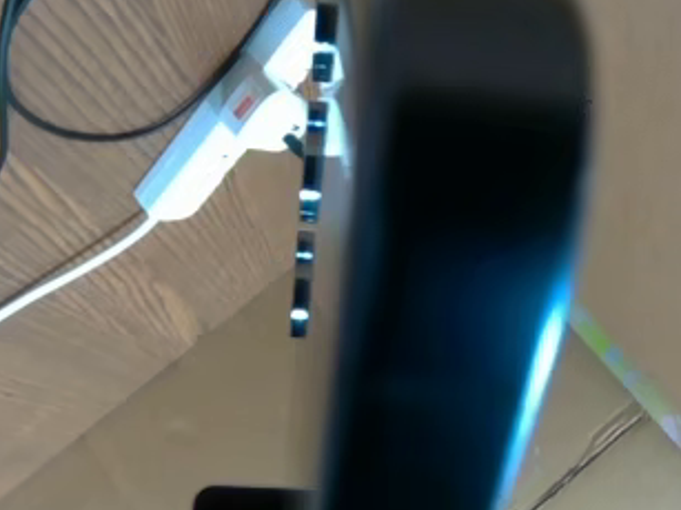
Operator: Which is more close to camera, point (x=282, y=395) or point (x=655, y=200)?
Robot: Point (x=655, y=200).
Operator: From the camera's point of view, which is nearer: point (x=639, y=264) or point (x=251, y=7)?
Robot: Point (x=251, y=7).
Operator: From this vantage point, how far off is point (x=242, y=5)?
Robot: 491 mm.
Operator: How far apart, point to point, are point (x=282, y=395) and point (x=639, y=264)?
Robot: 478 mm.
